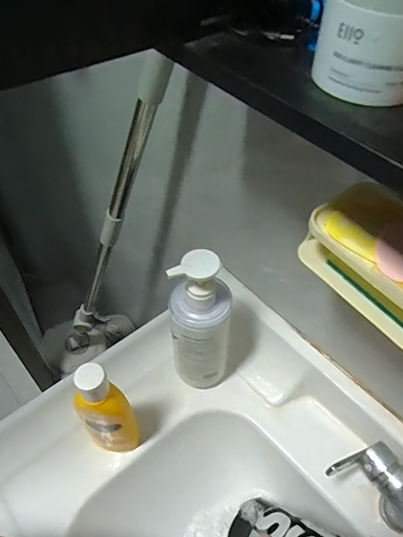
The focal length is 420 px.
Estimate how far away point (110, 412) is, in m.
0.473
